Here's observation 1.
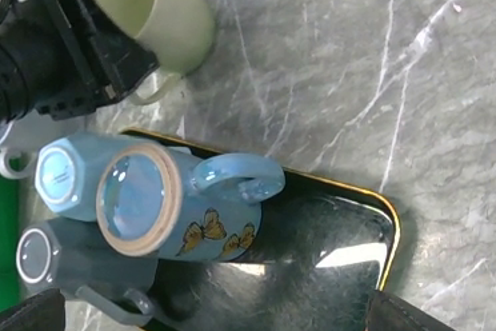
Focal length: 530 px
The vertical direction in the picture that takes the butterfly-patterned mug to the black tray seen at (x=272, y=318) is down.
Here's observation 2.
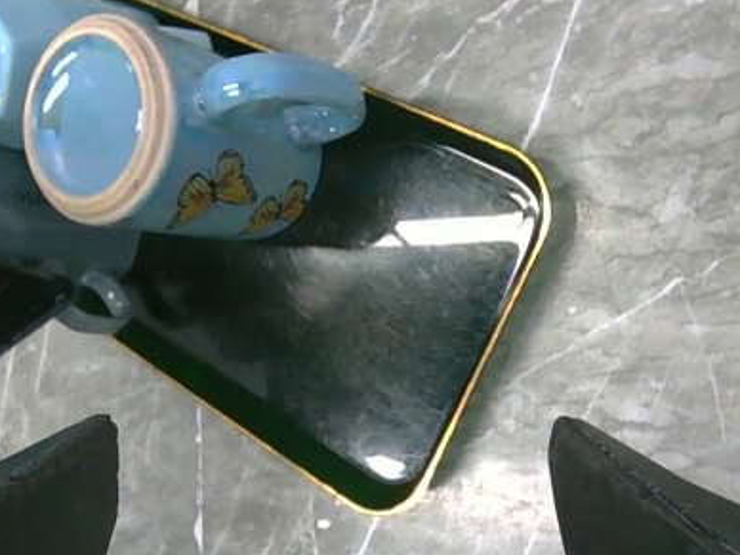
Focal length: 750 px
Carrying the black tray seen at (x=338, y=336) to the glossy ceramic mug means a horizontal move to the left in the frame.
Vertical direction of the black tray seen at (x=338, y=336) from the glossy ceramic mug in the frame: down
